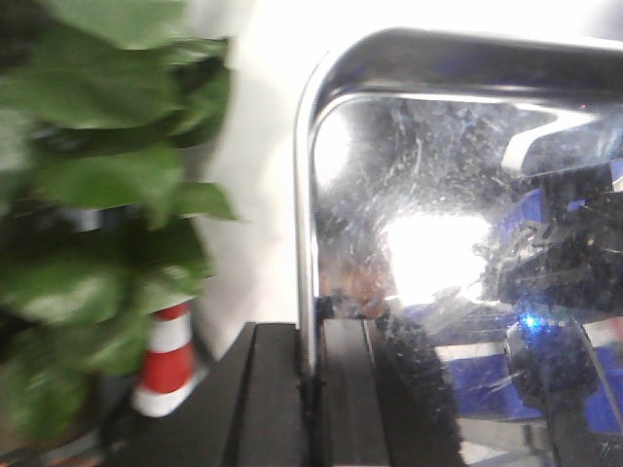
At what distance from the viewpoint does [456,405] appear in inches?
5.91

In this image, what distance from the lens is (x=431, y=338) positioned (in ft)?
0.493

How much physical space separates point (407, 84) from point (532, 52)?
1.52 inches

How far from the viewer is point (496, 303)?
15.6cm

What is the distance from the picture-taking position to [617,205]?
0.552 ft

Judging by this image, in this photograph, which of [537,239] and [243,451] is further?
[537,239]

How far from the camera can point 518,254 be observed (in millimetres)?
159

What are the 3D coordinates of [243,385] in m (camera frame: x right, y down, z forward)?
(-0.010, 0.030, 0.084)

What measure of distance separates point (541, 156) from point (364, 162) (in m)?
0.064

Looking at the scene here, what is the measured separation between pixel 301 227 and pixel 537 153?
9.5cm

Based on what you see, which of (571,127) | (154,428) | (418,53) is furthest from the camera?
(571,127)

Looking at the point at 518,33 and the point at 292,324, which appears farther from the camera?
the point at 518,33

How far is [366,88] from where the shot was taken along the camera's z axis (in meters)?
0.152

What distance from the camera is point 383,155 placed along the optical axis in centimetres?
15.2

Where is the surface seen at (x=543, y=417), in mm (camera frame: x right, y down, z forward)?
(79, 66, 156)

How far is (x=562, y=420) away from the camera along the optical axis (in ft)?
0.513

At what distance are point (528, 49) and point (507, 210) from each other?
0.167 feet

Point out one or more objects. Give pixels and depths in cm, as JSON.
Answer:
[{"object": "silver tray", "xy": [438, 195], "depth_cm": 15.5}]
